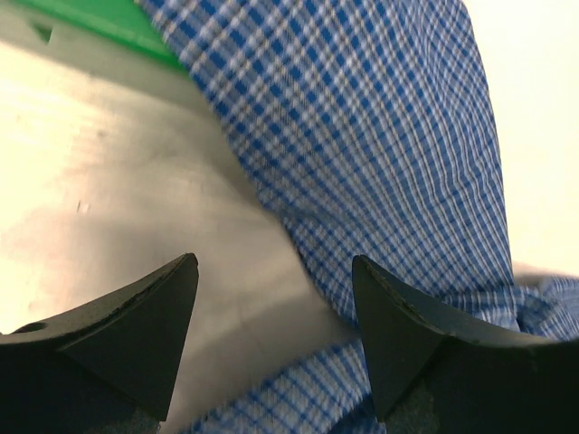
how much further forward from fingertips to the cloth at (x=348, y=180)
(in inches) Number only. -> 1.2
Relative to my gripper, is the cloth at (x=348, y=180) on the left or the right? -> right
